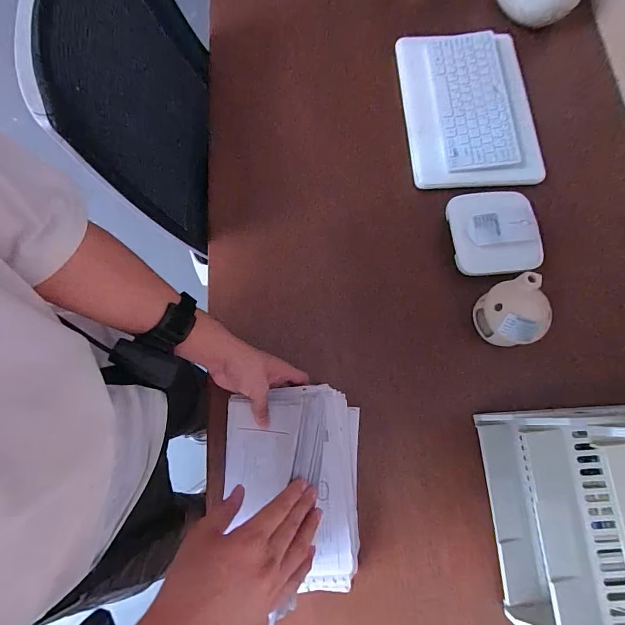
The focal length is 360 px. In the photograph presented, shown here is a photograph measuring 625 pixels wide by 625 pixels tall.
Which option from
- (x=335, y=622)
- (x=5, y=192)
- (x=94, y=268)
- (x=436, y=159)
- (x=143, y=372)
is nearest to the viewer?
(x=5, y=192)

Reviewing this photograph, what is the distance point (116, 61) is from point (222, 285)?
0.451 m

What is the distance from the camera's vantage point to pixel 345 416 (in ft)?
1.653

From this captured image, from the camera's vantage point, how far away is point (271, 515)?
1.112 feet

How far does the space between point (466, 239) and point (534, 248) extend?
0.101 m

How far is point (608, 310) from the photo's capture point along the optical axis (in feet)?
1.856

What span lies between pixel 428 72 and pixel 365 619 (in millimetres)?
885

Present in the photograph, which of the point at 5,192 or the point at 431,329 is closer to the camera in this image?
the point at 5,192

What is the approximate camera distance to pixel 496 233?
53.9 centimetres

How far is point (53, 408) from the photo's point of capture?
28.3 centimetres

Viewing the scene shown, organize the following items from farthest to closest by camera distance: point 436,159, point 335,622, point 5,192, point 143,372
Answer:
point 436,159 > point 335,622 > point 143,372 > point 5,192

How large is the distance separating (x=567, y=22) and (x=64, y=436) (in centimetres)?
105.1

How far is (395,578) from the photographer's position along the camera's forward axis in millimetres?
511

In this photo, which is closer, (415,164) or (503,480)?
(503,480)

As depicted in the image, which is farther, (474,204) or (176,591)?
(474,204)

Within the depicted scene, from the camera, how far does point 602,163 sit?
0.595 meters

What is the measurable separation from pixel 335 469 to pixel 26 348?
0.377 metres

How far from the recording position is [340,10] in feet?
1.876

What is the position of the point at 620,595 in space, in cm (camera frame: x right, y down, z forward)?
(33.0, 30.3, 38.2)

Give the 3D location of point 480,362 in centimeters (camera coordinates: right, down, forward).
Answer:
(26.0, 7.7, 55.3)

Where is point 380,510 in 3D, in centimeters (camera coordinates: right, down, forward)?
(10.3, 29.8, 53.7)

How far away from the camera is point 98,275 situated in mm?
339

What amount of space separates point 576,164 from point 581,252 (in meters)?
0.153
